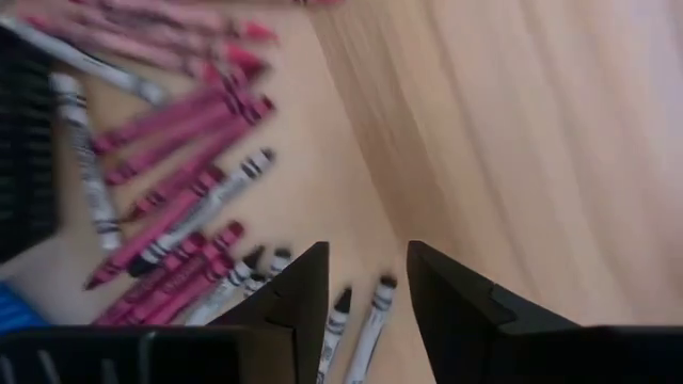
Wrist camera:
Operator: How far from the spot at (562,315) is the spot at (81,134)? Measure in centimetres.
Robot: That's roughly 24 centimetres.
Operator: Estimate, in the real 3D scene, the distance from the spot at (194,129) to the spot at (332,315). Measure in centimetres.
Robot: About 11 centimetres, straight-line.
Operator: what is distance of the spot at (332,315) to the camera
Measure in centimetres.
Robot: Estimated at 17 centimetres.
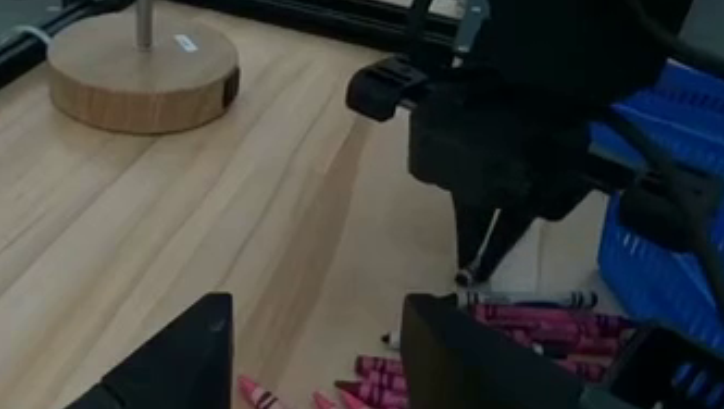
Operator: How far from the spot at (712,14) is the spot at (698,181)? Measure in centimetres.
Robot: That's roughly 350 centimetres.
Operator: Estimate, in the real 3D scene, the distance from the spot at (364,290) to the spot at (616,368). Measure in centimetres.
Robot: About 13 centimetres, straight-line.
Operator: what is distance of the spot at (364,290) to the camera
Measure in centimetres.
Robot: Estimated at 39 centimetres.
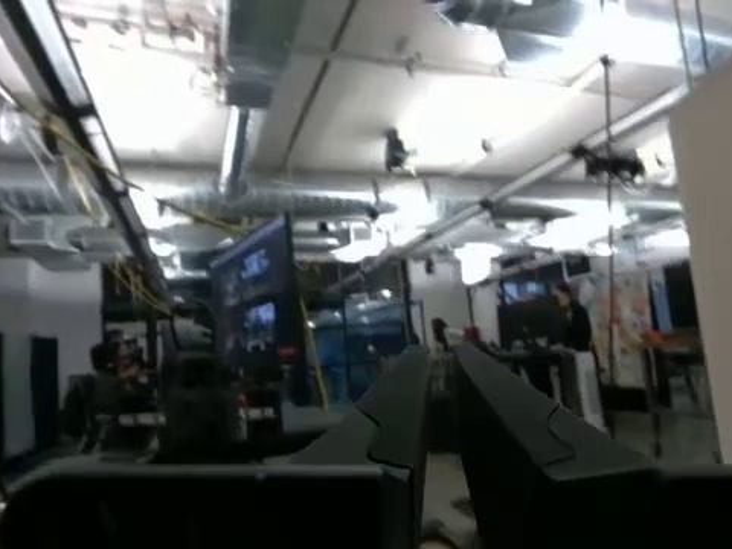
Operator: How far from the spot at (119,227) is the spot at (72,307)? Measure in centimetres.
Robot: That's roughly 121 centimetres.
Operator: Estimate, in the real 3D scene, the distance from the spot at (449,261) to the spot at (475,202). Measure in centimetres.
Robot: About 97 centimetres, straight-line.
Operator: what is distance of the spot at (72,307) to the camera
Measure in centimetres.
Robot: Estimated at 489 centimetres.
